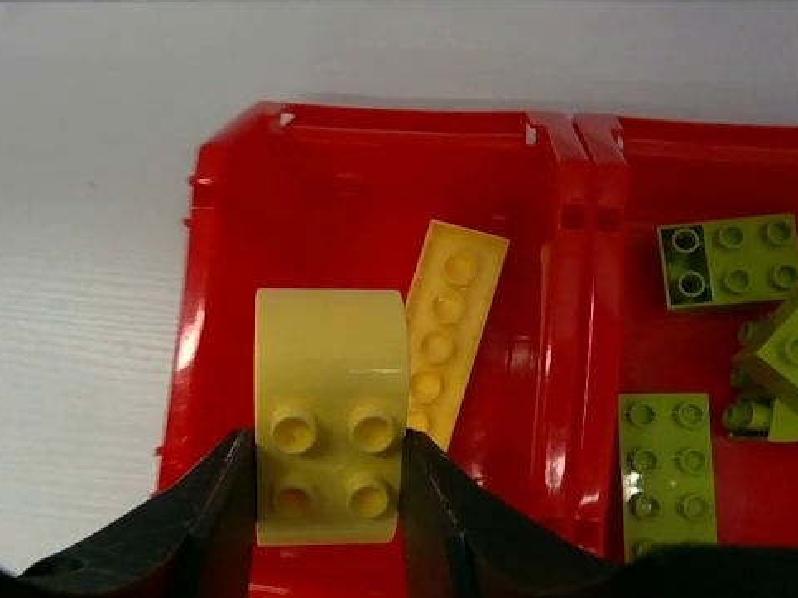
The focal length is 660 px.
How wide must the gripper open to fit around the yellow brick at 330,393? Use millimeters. 31 millimeters.
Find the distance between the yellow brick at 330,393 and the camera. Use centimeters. 13.5 centimeters.
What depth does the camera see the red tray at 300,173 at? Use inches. 10.0 inches.
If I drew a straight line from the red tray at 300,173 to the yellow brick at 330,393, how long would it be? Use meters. 0.143 meters.
